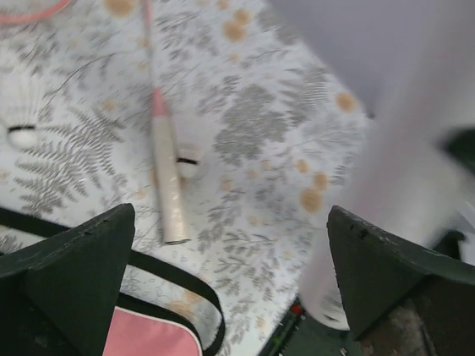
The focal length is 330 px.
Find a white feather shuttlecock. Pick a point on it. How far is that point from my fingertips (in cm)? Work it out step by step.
Where the fingertips would meet: at (228, 213), depth ≈ 14.9 cm
White feather shuttlecock: at (14, 91), depth ≈ 38.1 cm
Forward = object depth - fingertip depth = 38.1 - 14.9 = 23.2 cm
Right of the fingertips ≈ -25.3 cm
Down from the fingertips ≈ -11.1 cm
Straight-line distance = √(forward² + right² + down²) = √(23.2² + (-25.3)² + (-11.1)²) = 36.1 cm
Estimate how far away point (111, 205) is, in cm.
38.8
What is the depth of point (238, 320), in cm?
40.8
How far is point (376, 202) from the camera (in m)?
0.19
